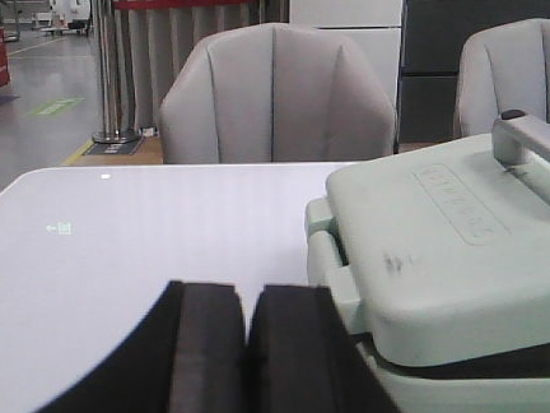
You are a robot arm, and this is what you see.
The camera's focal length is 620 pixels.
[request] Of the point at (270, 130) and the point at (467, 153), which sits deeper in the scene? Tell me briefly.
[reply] The point at (270, 130), I'd say.
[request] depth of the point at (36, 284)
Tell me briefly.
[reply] 58.7 cm from the camera.
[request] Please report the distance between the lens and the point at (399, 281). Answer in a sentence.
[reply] The camera is 36.7 cm from the point at (399, 281).
